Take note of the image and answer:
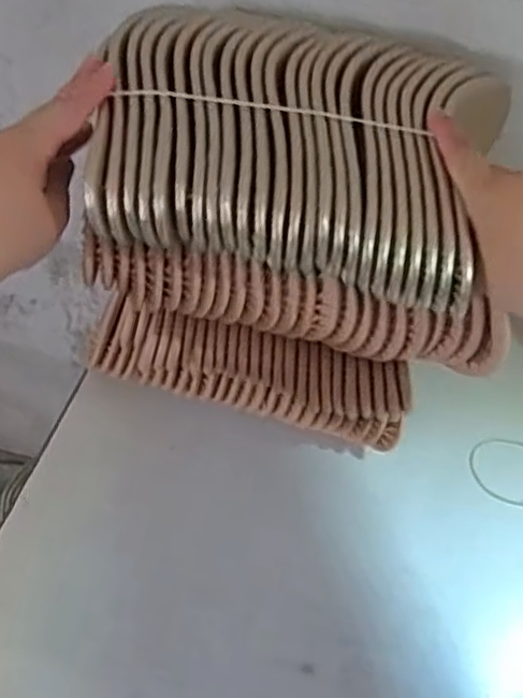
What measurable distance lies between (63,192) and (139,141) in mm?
63

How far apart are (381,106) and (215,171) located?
0.125 metres

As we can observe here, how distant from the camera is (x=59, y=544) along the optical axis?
0.549 metres

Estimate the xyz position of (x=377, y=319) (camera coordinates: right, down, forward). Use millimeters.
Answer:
(76, -19, 468)

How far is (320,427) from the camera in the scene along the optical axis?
1.904 ft

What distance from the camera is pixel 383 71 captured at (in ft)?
1.592

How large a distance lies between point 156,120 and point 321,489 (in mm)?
310

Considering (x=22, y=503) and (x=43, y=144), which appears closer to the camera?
(x=43, y=144)

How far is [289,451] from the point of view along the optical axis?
60.6 centimetres

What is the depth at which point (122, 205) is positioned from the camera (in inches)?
16.72

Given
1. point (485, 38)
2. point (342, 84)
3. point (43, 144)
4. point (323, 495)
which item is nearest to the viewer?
point (43, 144)

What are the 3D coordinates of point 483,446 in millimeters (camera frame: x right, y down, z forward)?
(192, 84, 607)

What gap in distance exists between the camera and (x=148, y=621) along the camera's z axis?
525 mm

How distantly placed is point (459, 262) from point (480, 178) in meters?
0.052

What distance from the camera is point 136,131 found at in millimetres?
442

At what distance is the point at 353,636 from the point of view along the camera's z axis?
0.512 meters

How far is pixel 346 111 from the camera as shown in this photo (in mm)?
465

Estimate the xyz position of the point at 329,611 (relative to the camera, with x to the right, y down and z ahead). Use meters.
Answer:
(0.051, 0.197, 0.524)

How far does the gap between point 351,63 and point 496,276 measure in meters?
0.180

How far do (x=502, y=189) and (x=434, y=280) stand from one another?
0.207ft

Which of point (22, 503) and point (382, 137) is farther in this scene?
point (22, 503)

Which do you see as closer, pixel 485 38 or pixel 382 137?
pixel 382 137

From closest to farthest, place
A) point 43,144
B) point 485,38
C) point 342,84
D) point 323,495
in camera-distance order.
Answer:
point 43,144 < point 342,84 < point 485,38 < point 323,495
